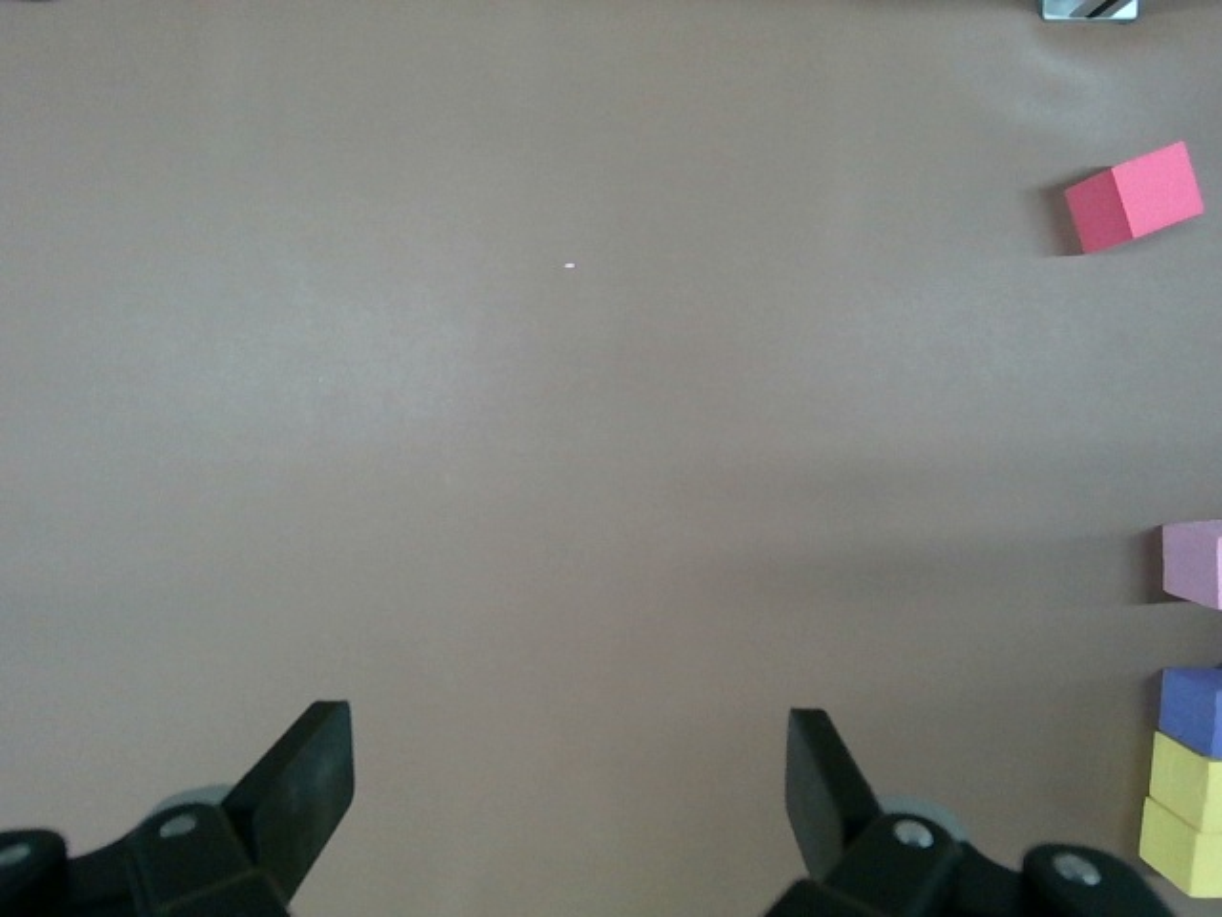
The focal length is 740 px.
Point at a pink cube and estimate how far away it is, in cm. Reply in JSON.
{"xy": [1135, 199], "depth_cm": 58.5}
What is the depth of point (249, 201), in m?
0.620
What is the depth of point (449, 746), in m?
0.666
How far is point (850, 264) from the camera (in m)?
0.640
